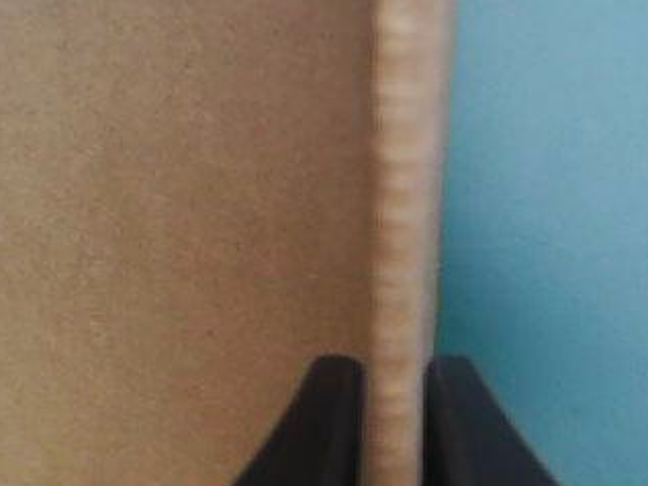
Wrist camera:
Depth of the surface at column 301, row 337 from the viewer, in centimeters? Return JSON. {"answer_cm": 18.4}
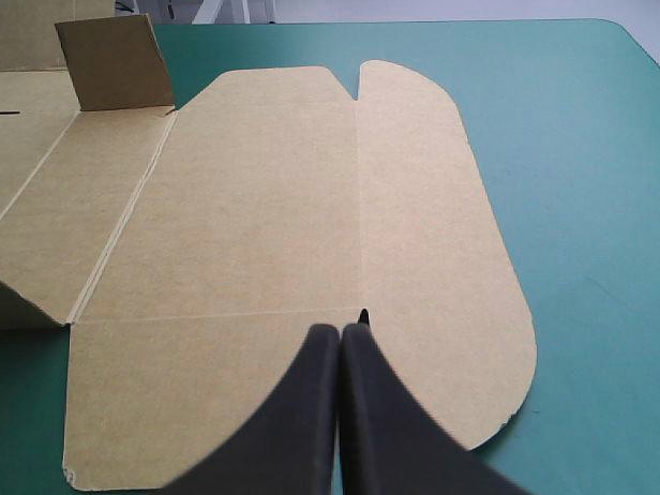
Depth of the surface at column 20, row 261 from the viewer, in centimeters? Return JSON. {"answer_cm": 37.5}
